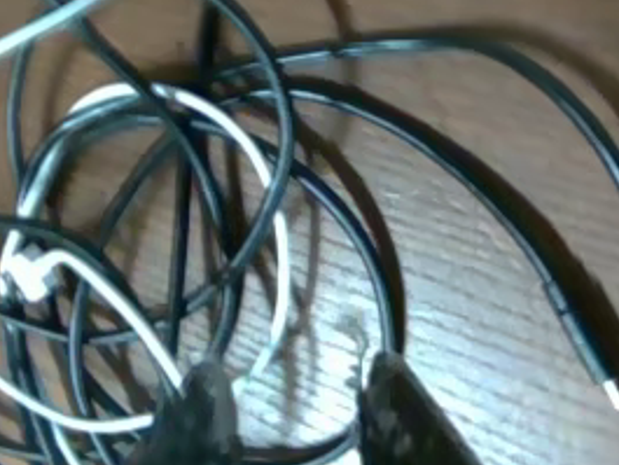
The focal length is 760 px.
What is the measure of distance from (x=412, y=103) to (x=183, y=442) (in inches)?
5.43

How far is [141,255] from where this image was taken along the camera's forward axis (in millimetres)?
238

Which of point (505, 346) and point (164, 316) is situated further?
point (164, 316)

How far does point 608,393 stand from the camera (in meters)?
0.19

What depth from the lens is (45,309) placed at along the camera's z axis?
24.9cm

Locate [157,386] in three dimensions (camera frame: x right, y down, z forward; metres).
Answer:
(-0.048, 0.048, 0.241)

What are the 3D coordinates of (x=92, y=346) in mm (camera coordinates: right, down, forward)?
(-71, 37, 249)

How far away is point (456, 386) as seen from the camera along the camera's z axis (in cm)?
20.4

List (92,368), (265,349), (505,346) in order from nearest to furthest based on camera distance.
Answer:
1. (505,346)
2. (265,349)
3. (92,368)

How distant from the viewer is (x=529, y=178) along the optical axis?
0.622ft

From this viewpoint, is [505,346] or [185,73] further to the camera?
[185,73]

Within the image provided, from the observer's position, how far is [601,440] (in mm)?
191

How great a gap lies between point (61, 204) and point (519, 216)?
0.14 m

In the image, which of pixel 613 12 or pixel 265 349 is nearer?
pixel 613 12

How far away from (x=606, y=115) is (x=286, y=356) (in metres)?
0.11

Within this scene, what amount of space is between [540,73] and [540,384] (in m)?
0.08

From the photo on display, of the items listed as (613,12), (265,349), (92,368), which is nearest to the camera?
(613,12)

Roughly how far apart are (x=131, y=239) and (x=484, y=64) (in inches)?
4.72

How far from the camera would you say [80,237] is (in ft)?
0.77

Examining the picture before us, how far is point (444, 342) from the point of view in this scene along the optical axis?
204mm

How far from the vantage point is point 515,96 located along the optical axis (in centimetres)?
18.8

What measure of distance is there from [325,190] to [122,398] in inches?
3.98

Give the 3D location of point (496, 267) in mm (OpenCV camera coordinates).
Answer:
(47, 9, 196)
